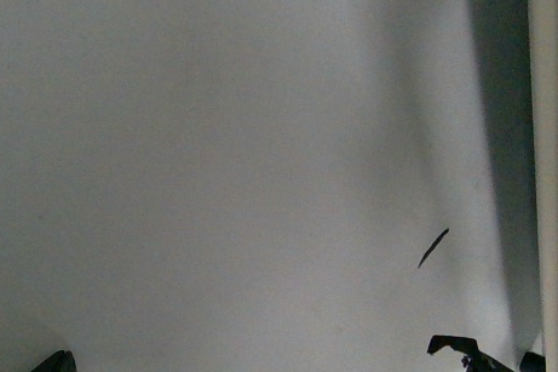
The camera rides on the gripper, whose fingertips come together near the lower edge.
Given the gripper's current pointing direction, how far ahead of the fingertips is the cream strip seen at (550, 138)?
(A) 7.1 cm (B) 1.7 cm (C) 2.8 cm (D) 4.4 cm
A
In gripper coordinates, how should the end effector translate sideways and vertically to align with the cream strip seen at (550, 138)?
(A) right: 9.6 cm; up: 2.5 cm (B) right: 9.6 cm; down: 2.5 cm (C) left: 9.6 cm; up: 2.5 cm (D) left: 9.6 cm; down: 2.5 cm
A
